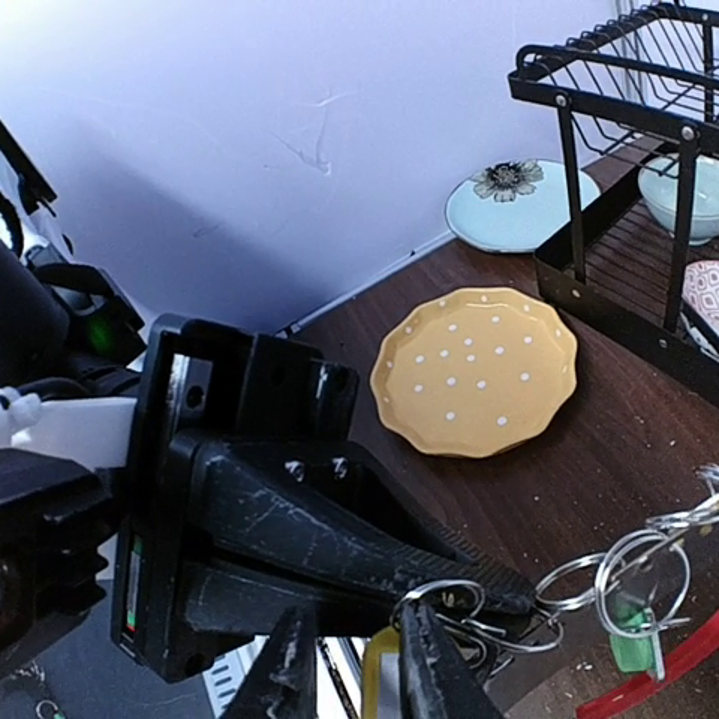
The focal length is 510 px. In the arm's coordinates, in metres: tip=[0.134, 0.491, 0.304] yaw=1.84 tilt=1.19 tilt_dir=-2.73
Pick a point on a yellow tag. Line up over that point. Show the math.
Yellow tag: pixel (379, 665)
Where the gripper would land: (365, 632)
Offset right in the picture: about 0.004 m
Offset up in the picture: about -0.007 m
Picture right, in the arm's axes = (cos(yaw), sin(yaw)) = (cos(1.84), sin(1.84)) = (-0.266, 0.964)
Picture up, in the arm's axes = (-sin(yaw), cos(yaw)) = (-0.964, -0.266)
Move = offset right * picture right + offset up * picture up = 0.004 * (-0.266, 0.964) + (-0.007) * (-0.964, -0.266) = (0.006, 0.006) m
Goal = tip + move = (0.134, 0.491) + (0.006, 0.006) = (0.140, 0.497) m
Distance to move = sqrt(0.006^2 + 0.006^2) = 0.008 m
Lined up before the move (within 0.02 m)? 0.008 < 0.02, so yes
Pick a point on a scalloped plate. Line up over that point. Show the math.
Scalloped plate: pixel (472, 375)
Where the gripper would land: (365, 632)
Offset right in the picture: about 0.022 m
Offset up in the picture: about 0.282 m
Picture right, in the arm's axes = (cos(yaw), sin(yaw)) = (cos(1.84), sin(1.84)) = (-0.266, 0.964)
Picture up, in the arm's axes = (-sin(yaw), cos(yaw)) = (-0.964, -0.266)
Move = offset right * picture right + offset up * picture up = 0.022 * (-0.266, 0.964) + 0.282 * (-0.964, -0.266) = (-0.278, -0.054) m
Goal = tip + move = (0.134, 0.491) + (-0.278, -0.054) = (-0.144, 0.437) m
Distance to move = sqrt((-0.278)^2 + (-0.054)^2) = 0.283 m
Lined up before the move (within 0.02 m)? 0.283 >= 0.02, so no
